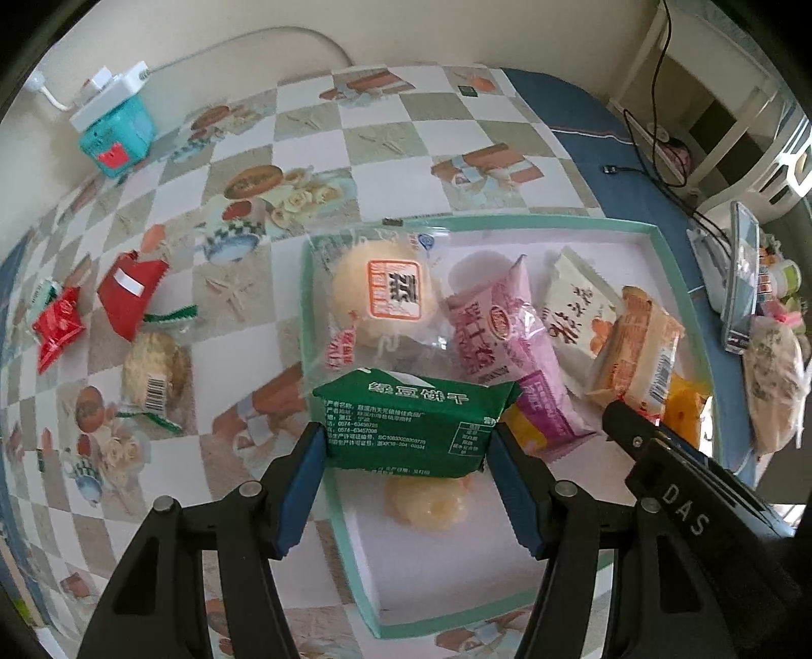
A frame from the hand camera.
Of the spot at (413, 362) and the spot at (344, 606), the spot at (344, 606) is lower.
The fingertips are 4.2 cm off the tabletop.
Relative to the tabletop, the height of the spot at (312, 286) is 3.0 cm.
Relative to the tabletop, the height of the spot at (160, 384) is 1.9 cm.
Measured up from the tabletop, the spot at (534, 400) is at 4.8 cm.
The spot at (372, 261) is 5.1 cm above the tabletop.
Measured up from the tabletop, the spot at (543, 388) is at 5.0 cm.
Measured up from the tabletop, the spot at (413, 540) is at 0.0 cm.
